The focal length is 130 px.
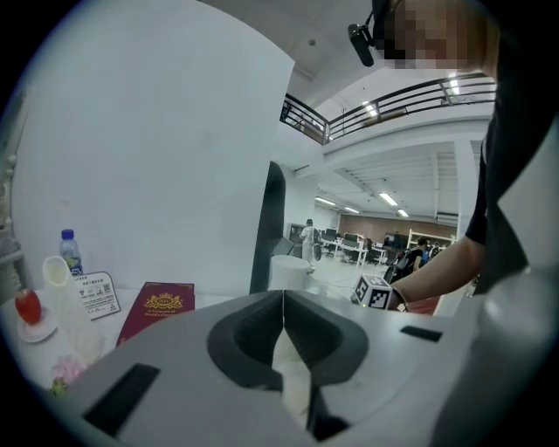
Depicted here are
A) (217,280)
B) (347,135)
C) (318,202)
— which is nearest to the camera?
(217,280)

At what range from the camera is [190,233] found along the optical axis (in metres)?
0.383

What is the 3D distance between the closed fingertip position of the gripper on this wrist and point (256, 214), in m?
0.411

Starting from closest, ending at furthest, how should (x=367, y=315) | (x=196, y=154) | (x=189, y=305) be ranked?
(x=367, y=315) < (x=189, y=305) < (x=196, y=154)

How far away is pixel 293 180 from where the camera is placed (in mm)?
3580

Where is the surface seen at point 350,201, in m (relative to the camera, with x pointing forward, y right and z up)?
(4.482, 2.578, 0.869)

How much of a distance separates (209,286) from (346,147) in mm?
2886

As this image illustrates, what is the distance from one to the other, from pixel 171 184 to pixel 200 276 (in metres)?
0.324

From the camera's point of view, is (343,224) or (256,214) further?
(343,224)

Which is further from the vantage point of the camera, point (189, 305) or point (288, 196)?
point (288, 196)

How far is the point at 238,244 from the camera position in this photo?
0.472 meters

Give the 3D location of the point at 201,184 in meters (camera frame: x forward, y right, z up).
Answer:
(0.384, -0.262, 0.132)

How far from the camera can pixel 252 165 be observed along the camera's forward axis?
0.466 meters

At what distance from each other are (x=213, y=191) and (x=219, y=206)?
55 millimetres

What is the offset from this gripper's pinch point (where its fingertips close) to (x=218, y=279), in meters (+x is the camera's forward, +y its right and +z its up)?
(0.330, -0.238, -0.152)

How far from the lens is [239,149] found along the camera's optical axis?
43.2cm

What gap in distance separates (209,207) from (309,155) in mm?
2627

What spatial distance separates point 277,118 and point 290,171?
3.200 metres

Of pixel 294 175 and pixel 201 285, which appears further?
pixel 294 175

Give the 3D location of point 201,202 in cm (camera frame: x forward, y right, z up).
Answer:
(39.1, -26.2, 7.5)

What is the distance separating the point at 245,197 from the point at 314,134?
307.8cm

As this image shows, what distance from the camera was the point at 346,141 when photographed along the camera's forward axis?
2.085m

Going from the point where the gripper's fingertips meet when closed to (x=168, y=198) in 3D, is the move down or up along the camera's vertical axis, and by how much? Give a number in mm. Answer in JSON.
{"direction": "up", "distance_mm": 136}

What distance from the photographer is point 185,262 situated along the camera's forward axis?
0.378 m

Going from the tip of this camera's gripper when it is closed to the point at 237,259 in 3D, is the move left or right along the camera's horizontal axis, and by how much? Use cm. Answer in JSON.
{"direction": "left", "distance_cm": 17.3}

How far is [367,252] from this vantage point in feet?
14.576

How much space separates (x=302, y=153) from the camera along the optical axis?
241.3cm
